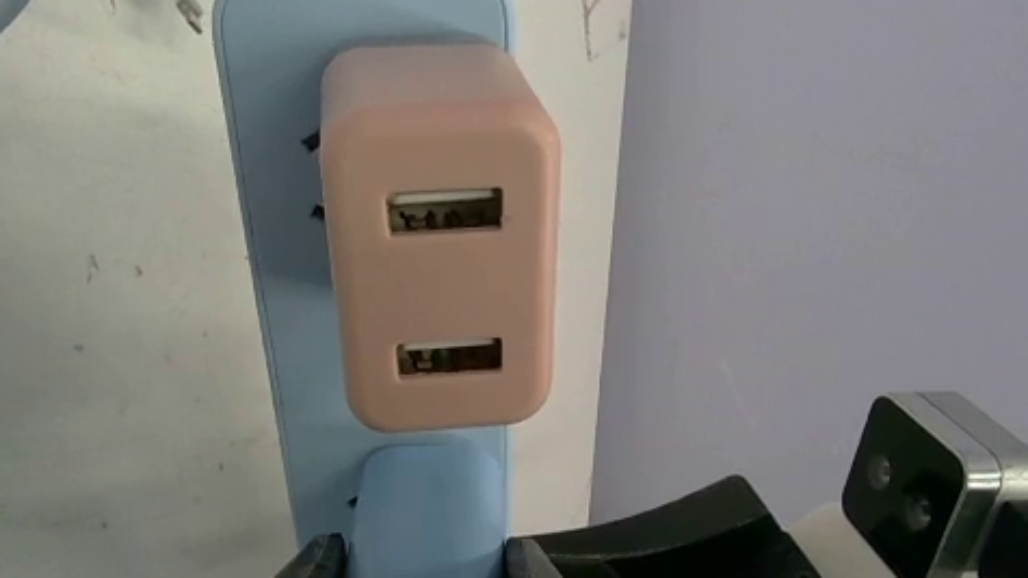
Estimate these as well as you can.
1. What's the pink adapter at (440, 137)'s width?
Close to 2.7 cm.
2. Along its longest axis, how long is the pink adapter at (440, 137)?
It measures roughly 5.0 cm.
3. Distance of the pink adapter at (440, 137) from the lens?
Its depth is about 9.4 cm.
